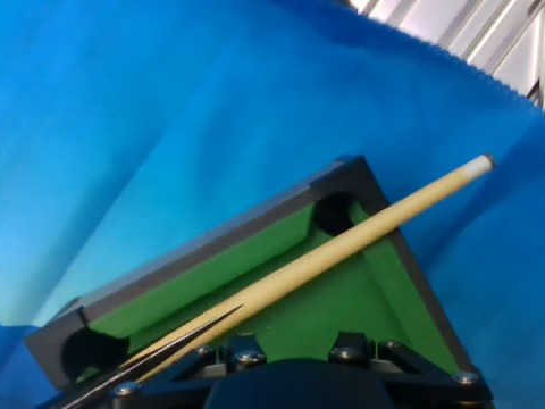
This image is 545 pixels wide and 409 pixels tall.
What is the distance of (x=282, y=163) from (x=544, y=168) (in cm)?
20.2

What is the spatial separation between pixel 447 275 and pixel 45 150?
312 mm

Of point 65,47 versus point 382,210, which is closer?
point 382,210

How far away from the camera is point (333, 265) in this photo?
1.016 ft

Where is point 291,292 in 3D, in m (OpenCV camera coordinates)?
(0.012, 0.058, 0.336)

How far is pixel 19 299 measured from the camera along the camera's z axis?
15.28 inches

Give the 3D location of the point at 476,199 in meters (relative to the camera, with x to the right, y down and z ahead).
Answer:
(0.157, -0.004, 0.387)

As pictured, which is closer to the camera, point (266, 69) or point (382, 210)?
point (382, 210)

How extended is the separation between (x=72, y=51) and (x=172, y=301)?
19.0 cm

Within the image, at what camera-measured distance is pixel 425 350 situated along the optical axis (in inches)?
12.95

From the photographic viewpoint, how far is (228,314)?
1.001 ft

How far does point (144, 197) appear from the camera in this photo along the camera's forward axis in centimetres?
38.2

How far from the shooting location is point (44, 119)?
374 mm

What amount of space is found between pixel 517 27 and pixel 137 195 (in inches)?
12.15

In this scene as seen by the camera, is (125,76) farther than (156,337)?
Yes

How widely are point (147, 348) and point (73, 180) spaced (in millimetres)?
141

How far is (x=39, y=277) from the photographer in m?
0.387

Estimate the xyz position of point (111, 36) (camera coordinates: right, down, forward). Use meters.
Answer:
(-0.112, -0.117, 0.368)

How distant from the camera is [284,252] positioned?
327mm

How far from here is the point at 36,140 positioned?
375 millimetres

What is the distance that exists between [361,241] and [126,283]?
0.491 feet
